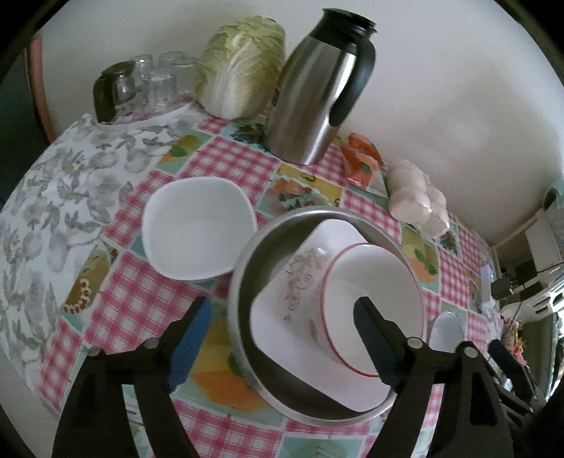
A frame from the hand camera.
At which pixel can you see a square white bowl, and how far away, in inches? (197, 229), 9.7 inches
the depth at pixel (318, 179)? Roughly 14.0 inches
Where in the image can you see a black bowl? I don't see the black bowl anywhere in the frame.
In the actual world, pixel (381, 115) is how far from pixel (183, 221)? Roughly 18.5 inches
